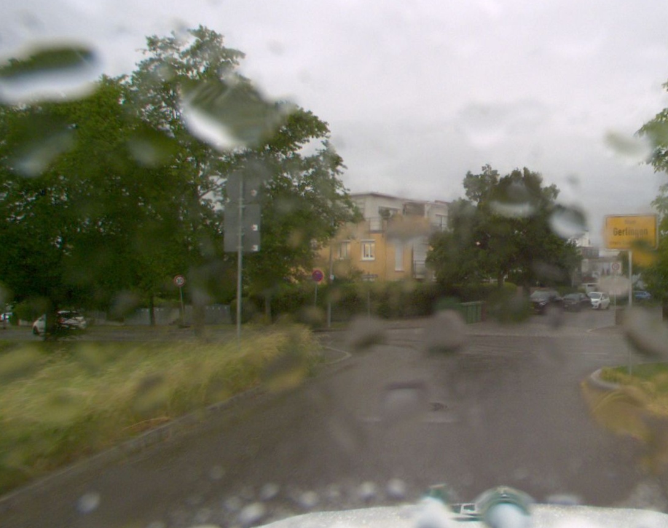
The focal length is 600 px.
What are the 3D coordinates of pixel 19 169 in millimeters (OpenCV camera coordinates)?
(-10519, -3211, 23961)

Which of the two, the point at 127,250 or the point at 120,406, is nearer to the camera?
the point at 120,406

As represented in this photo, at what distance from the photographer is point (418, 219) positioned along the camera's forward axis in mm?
48557

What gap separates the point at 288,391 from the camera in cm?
970

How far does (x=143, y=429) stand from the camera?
21.6 ft

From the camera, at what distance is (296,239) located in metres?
18.2

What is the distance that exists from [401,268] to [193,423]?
118 feet

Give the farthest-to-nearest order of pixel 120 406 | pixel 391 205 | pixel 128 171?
pixel 391 205 > pixel 128 171 > pixel 120 406

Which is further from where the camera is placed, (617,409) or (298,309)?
(298,309)

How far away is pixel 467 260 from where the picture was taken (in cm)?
3180

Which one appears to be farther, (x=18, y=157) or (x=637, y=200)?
(x=637, y=200)

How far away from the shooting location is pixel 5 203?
75.5 ft

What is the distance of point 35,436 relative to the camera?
531 centimetres

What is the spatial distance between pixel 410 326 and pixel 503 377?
2021 cm

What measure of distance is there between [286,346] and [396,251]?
102 ft

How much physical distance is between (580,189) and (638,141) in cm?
256

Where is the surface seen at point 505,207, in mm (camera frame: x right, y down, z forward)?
(11067, -3595, 36858)

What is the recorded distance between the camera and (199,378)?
7.78 m

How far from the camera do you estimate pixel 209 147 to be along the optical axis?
58.6 ft

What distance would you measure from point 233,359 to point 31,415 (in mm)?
3709

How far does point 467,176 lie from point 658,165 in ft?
84.1

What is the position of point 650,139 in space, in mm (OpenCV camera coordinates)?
(6835, -2693, 11791)

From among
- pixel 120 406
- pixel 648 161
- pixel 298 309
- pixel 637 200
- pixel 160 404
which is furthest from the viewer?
pixel 298 309
